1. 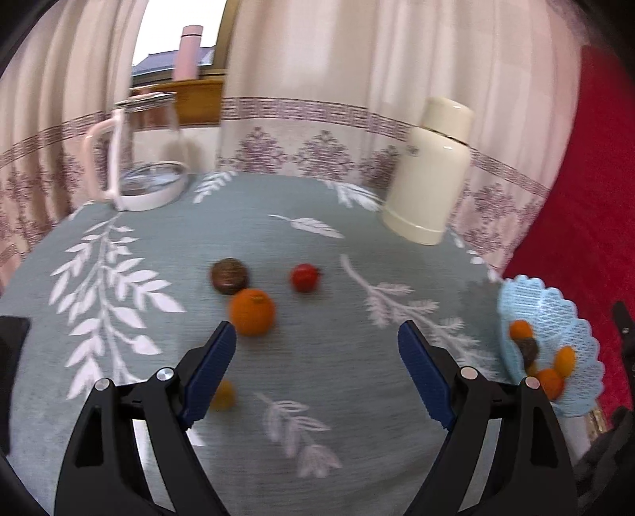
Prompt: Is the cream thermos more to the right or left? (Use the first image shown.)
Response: right

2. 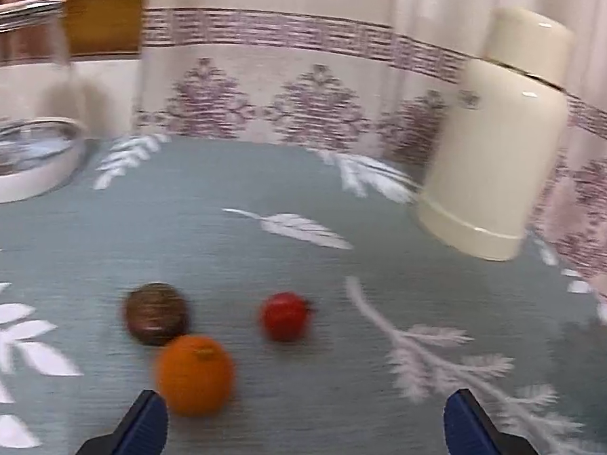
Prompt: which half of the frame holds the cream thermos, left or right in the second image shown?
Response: right

